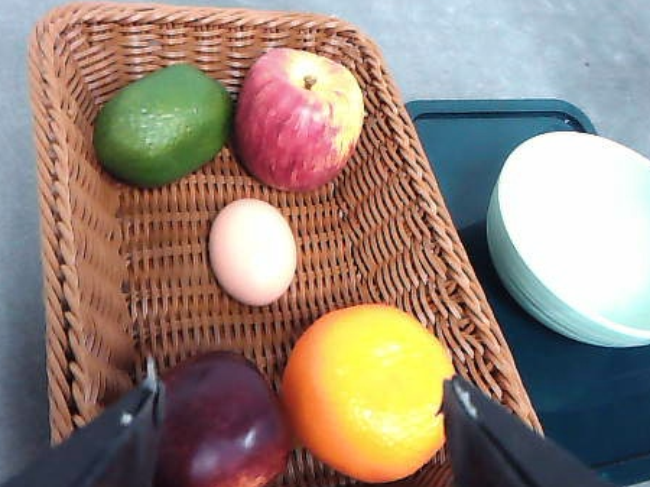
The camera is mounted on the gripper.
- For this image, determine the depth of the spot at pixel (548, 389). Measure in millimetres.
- 381 millimetres
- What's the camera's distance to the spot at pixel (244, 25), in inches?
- 15.0 inches
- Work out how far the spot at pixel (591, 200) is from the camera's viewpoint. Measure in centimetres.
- 43.7 centimetres
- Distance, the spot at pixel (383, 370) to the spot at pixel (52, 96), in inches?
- 7.9 inches
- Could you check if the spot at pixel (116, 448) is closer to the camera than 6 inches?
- yep
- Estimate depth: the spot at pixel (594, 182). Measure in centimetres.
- 43.2 centimetres
